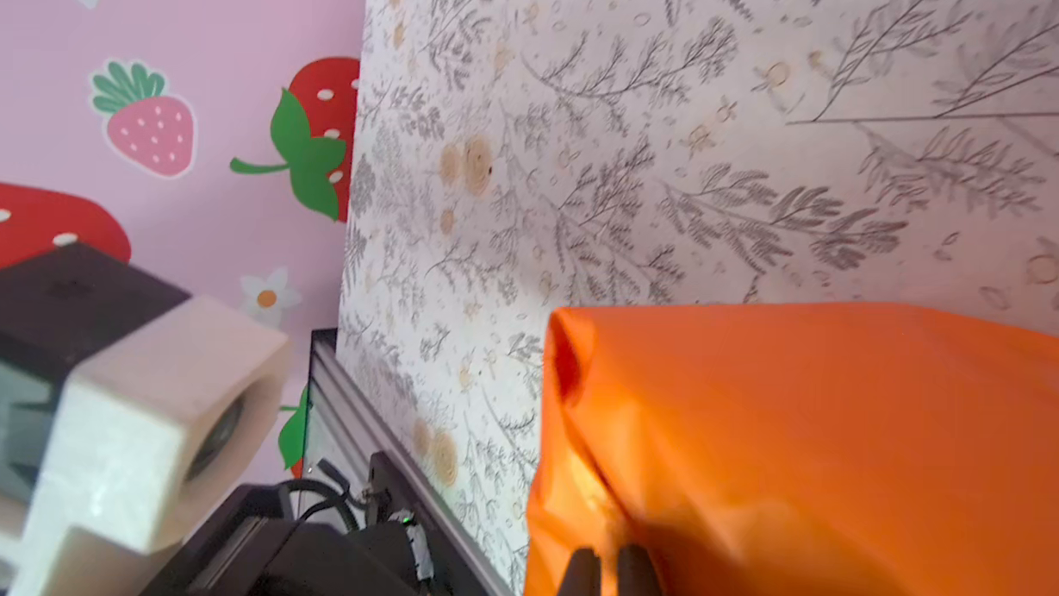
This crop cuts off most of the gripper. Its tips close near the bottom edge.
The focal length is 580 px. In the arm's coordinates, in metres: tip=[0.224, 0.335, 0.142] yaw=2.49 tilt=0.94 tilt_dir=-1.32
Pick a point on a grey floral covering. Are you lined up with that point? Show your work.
Grey floral covering: pixel (967, 30)
Going straight down, the gripper lands at: (613, 586)
Error right in the image ≈ 0.019 m
Error up in the image ≈ 0.120 m
Image right, in the arm's axes = (cos(yaw), sin(yaw)) = (cos(2.49), sin(2.49)) = (-0.795, 0.606)
Image up, in the arm's axes = (-sin(yaw), cos(yaw)) = (-0.606, -0.795)
Move = error right × image right + error up × image up = 0.019 × (-0.795, 0.606) + 0.120 × (-0.606, -0.795) = (-0.088, -0.084) m
New position = tip + move = (0.224, 0.335) + (-0.088, -0.084) = (0.136, 0.251) m
Length of the move = √((-0.088)² + (-0.084)²) = 0.122 m
Lined up (within 0.02 m)? 0.122 ≥ 0.02, so no
